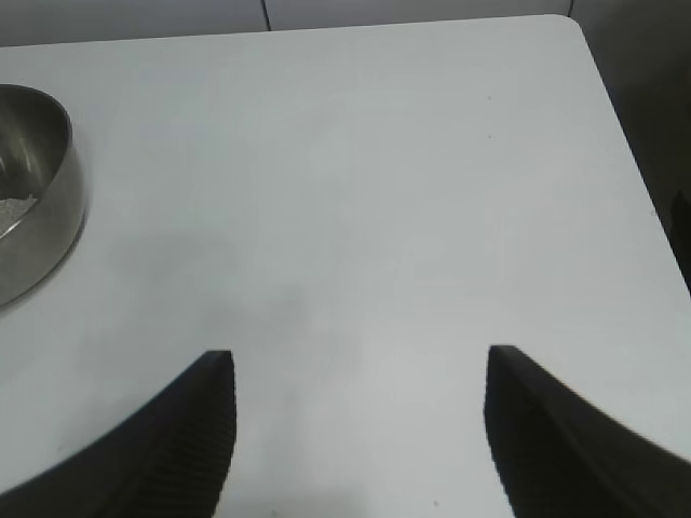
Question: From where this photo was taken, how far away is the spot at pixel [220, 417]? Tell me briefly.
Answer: 10.9 cm.

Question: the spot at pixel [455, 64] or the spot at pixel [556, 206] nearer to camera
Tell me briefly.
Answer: The spot at pixel [556, 206] sits closer.

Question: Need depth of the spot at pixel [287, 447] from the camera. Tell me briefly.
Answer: 33.9 cm.

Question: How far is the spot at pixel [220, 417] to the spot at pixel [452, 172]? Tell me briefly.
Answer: My estimate is 41.3 cm.

